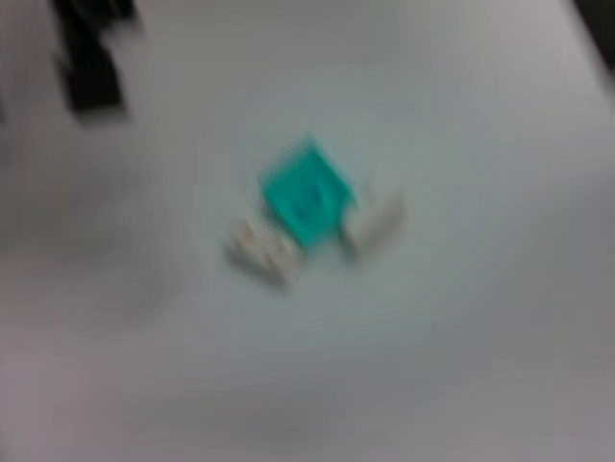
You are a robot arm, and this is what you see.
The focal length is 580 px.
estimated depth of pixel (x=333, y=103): 27 centimeters
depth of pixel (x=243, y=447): 24 centimeters
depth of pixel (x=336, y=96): 27 centimeters
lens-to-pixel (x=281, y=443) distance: 24 centimeters
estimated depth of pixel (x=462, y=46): 27 centimeters
